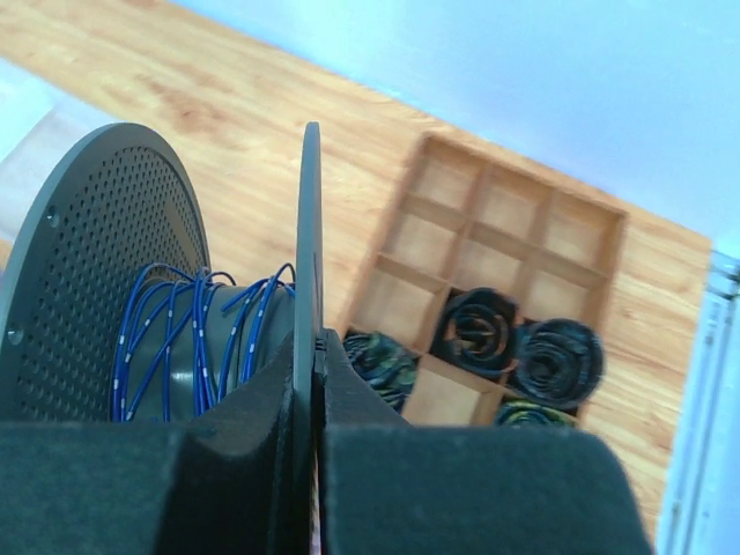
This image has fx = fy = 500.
Which is more close to camera, the point at (183, 310) or the point at (431, 228)? Reply in plain English.
Answer: The point at (183, 310), I think.
How much farther away does the point at (170, 155) sit than the point at (260, 356)? Reply in plain English.
Answer: Close to 2.8 cm.
At what distance from the camera does the point at (495, 306) appear? Reply in plain English.
Answer: Looks like 52.1 cm.
For this image, determine the depth of the point at (426, 88). Reply in plain English.
Answer: The depth is 63.7 cm.
Quick one: depth of the point at (650, 319)? Reply in plain English.
Answer: About 61.5 cm.
How far apart are the point at (170, 155) and the point at (183, 310) in real space, point to point? Reply in plain English.
Answer: Somewhere around 6.2 cm.
Give an estimate of the distance between the point at (431, 228) and the point at (650, 319). Reply in plain English.
Answer: Approximately 28.2 cm.
